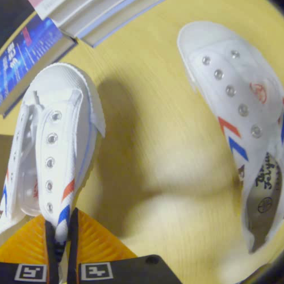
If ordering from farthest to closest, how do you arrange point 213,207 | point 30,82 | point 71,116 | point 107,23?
point 30,82, point 107,23, point 213,207, point 71,116

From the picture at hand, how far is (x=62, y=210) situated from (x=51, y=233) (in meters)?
0.020

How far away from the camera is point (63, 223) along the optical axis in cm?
10.0

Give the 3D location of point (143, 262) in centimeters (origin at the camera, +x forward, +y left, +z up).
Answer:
(7.1, -0.8, -6.2)

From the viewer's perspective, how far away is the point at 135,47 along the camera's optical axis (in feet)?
0.761

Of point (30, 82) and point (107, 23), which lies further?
point (30, 82)

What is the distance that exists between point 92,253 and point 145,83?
0.211m

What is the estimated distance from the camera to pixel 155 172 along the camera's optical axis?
0.222 m

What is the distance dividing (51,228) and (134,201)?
0.141 metres

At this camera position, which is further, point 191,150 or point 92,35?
point 92,35

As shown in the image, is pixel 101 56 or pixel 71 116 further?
pixel 101 56

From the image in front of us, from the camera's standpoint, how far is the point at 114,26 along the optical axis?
0.765ft

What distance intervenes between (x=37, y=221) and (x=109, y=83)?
0.703ft

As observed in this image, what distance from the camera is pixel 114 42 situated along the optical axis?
243 mm

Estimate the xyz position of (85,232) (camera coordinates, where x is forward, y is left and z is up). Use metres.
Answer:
(0.101, 0.030, -0.065)

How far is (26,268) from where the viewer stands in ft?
0.167

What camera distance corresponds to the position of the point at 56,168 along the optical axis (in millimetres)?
112

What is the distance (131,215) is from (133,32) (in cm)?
29.0

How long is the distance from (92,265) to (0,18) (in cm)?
75.1

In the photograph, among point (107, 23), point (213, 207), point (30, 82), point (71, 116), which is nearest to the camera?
point (71, 116)

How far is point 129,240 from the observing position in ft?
0.753

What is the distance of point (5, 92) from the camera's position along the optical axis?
29.2 centimetres

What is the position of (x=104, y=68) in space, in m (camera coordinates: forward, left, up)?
(0.249, 0.047, 0.121)
